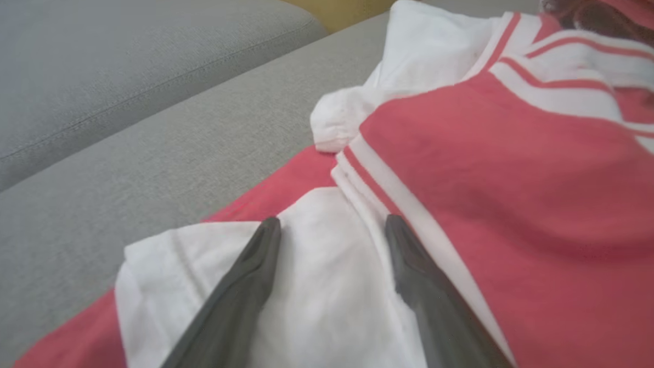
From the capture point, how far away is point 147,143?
202mm

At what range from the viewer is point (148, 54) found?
15.02 inches

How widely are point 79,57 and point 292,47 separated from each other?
331 millimetres

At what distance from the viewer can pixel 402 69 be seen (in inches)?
5.63

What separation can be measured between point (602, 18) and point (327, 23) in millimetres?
428

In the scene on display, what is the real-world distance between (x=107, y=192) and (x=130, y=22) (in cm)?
50.6

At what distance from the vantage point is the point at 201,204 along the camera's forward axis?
0.15 meters

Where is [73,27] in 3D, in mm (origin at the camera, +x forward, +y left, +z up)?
(535, 536, 332)

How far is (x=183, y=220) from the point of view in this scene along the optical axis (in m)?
0.15

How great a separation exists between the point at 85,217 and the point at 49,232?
23mm

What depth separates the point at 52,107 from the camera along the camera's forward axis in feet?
1.05

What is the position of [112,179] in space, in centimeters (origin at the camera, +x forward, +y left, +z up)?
(17.9, 14.6, 0.3)

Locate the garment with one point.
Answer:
(529, 172)

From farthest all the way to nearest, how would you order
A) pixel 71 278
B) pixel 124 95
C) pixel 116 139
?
pixel 124 95 > pixel 116 139 > pixel 71 278

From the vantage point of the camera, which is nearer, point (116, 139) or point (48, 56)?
point (116, 139)

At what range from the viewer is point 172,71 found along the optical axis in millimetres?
360

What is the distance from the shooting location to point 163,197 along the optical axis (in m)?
0.16

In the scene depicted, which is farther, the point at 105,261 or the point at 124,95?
the point at 124,95
